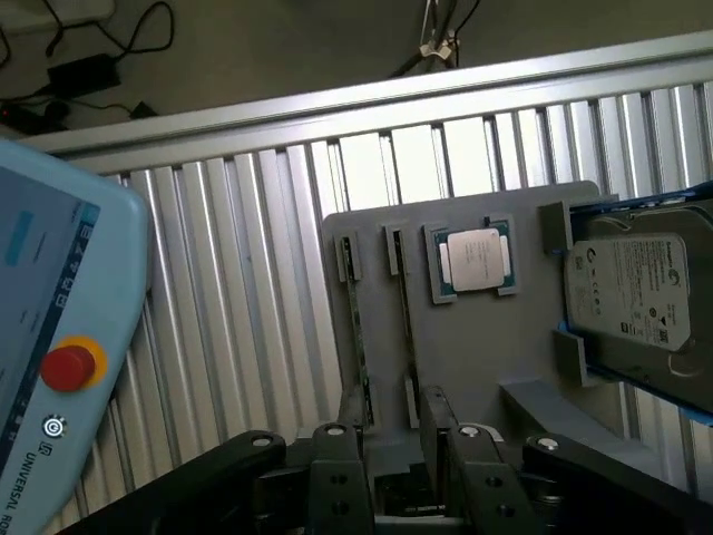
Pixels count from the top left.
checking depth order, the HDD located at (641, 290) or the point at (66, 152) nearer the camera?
the HDD located at (641, 290)
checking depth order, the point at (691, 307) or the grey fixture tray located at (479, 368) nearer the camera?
the point at (691, 307)
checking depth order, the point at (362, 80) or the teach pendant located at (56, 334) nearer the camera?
the teach pendant located at (56, 334)
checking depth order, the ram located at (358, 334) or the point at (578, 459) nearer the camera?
the point at (578, 459)
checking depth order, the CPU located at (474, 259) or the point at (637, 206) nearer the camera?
the point at (637, 206)
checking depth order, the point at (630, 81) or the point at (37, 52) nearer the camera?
the point at (630, 81)
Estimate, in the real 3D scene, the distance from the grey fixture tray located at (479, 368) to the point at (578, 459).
approximately 24.3 cm
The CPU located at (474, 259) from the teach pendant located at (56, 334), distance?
approximately 29.8 cm
